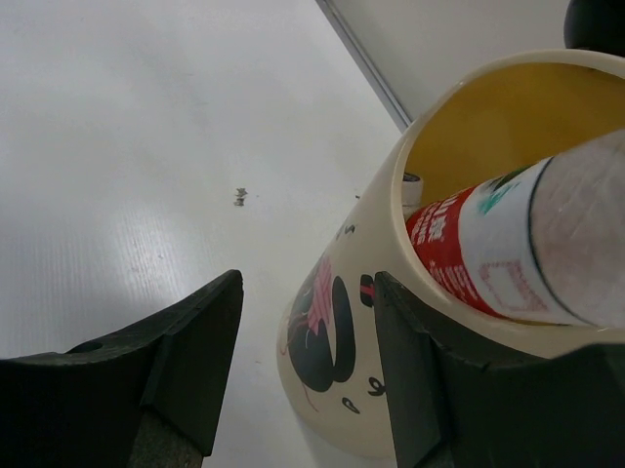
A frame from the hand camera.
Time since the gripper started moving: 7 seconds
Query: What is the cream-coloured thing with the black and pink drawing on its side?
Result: It's an open, rounded container with a yellowish inside.
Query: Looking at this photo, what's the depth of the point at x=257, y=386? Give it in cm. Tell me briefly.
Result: Roughly 37 centimetres from the viewpoint.
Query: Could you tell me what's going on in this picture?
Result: Two black gripper fingers are in front of a cream container with cartoon-like markings, which holds a red-and-white cylindrical item, on a pale, shiny surface.
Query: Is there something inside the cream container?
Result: Yes, a red-and-white cylindrical item is in it.
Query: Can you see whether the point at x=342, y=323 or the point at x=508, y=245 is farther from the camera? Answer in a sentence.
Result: It's the point at x=342, y=323.
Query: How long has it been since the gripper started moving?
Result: It has been 7 seconds.
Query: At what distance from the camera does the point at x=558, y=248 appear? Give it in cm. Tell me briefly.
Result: Roughly 11 centimetres from the viewpoint.
